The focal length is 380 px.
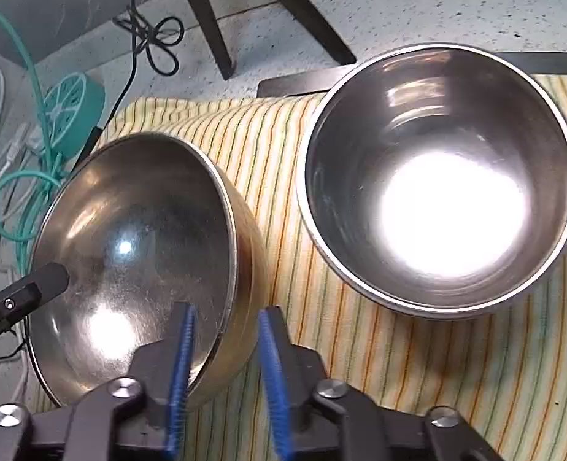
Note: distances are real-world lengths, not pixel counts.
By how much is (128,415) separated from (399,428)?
0.061 metres

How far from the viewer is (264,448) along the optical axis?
6.91 inches

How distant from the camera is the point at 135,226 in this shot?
20.6cm

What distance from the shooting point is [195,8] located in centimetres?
24.3

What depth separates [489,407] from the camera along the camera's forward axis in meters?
0.140

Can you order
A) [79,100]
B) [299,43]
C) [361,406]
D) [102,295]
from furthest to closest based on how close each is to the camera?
[79,100] > [299,43] > [102,295] > [361,406]

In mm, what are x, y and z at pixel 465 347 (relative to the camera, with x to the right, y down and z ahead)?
(85, 53, 154)

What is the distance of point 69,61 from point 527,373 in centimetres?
54.8

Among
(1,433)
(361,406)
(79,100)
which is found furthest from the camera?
(79,100)

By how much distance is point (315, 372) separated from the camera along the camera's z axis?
0.308 feet

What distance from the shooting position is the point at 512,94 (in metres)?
0.125

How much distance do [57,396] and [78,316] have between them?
0.057 meters

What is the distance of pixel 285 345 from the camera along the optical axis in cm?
10.2

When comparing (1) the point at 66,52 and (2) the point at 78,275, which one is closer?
(2) the point at 78,275

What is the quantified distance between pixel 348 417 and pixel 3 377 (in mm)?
415

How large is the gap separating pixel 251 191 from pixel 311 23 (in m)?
0.124

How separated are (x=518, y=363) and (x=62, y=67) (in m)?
0.554

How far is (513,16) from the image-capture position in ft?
0.665

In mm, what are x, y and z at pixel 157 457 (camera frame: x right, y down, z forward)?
(-24, 47, 64)

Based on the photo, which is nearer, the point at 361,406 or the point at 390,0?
the point at 361,406

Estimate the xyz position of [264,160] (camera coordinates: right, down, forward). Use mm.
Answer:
(-11, -42, 226)

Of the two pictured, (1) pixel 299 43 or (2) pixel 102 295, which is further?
(1) pixel 299 43

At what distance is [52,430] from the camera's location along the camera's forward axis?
64 millimetres
